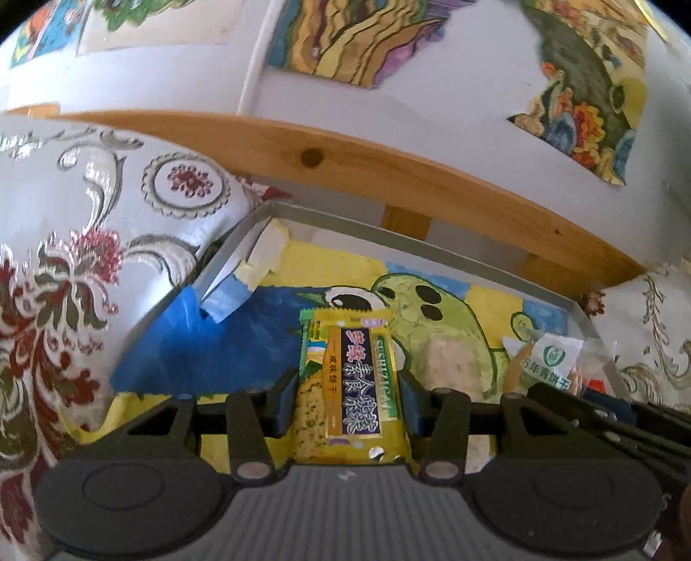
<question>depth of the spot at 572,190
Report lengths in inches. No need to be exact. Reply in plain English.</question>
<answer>The estimated depth of the spot at 572,190 from the camera is 14 in.</answer>
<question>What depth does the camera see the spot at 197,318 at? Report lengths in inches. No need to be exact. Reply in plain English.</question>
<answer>The spot at 197,318 appears at a camera distance of 7 in.</answer>
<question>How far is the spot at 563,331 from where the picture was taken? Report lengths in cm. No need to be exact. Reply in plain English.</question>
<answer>Along the camera's viewing axis, the spot at 563,331 is 30 cm out.</answer>
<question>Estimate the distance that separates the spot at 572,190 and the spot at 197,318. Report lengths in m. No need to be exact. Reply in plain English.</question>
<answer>Taking depth into account, the spot at 572,190 and the spot at 197,318 are 0.47 m apart.</answer>
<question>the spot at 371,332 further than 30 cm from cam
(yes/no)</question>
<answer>No</answer>
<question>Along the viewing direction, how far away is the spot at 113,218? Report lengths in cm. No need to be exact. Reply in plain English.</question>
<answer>In camera coordinates, the spot at 113,218 has a depth of 15 cm.</answer>
